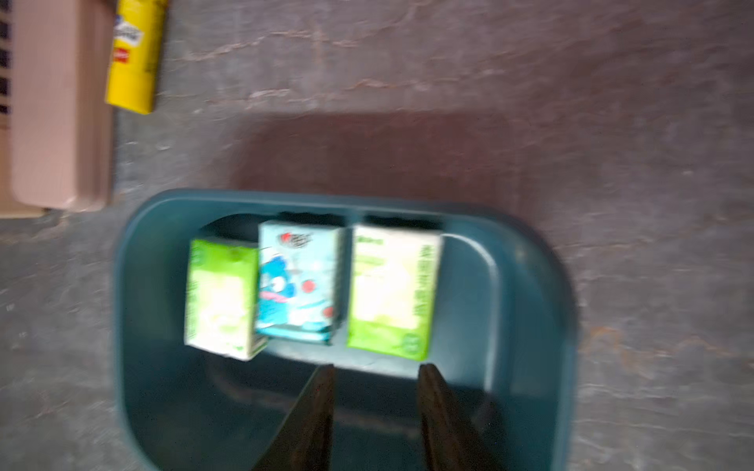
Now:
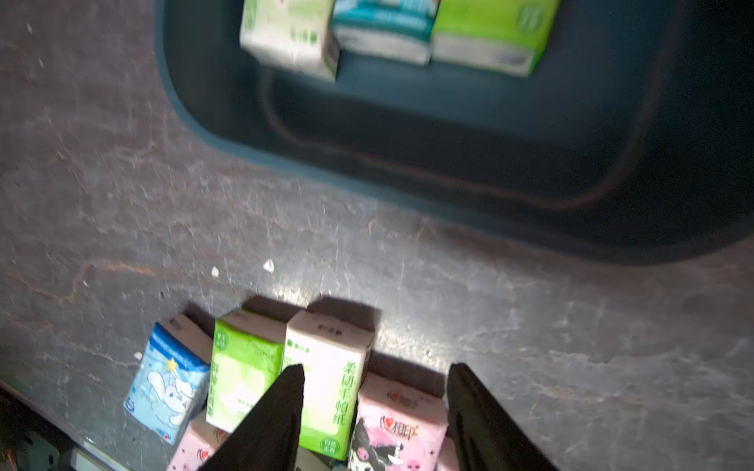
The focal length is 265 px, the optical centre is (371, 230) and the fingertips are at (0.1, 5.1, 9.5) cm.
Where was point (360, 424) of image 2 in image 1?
out of view
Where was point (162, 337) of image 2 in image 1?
out of view
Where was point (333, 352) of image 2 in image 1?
out of view
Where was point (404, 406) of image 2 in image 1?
out of view
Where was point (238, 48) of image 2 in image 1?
[184, 345]
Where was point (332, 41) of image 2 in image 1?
[255, 339]
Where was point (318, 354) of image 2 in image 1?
out of view
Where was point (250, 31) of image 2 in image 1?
[192, 338]
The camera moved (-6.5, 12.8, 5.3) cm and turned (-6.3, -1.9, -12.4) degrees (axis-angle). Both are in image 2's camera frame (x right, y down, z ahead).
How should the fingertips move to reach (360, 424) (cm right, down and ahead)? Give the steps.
In image 1: out of view, so can't triangulate
Depth ~ 16.0 cm
Right of the camera ~ -0.7 cm
Down from the camera ~ 10.9 cm
From the fingertips = (right, down, depth) - fingertips = (-0.7, 10.9, 16.0) - (0.1, 5.1, 9.5) = (-0.8, 5.8, 6.5) cm
Between the fingers? no
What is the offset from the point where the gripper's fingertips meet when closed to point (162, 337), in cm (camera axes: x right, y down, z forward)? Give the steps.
In image 1: out of view, so can't triangulate
Depth ~ 19.2 cm
Right of the camera ~ -15.2 cm
Down from the camera ~ 7.2 cm
From the fingertips = (right, down, depth) - fingertips = (-15.2, 7.2, 19.2) - (0.1, 5.1, 9.5) = (-15.3, 2.1, 9.7) cm
Between the fingers? no
